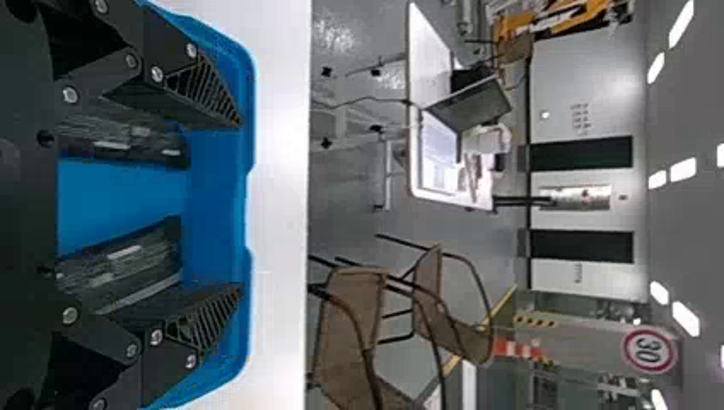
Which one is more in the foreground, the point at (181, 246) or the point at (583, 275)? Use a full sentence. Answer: Checking the point at (181, 246) against the point at (583, 275), the one with less depth is the point at (181, 246).
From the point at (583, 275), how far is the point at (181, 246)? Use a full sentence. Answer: The distance of the point at (583, 275) from the point at (181, 246) is about 9.33 meters.
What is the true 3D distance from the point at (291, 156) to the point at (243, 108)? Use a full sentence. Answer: In the real scene, the point at (291, 156) and the point at (243, 108) are separated by 0.18 meters, point to point.
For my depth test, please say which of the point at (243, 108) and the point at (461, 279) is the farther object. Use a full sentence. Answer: Given the point at (243, 108) and the point at (461, 279), the farther one from the lens is the point at (461, 279).
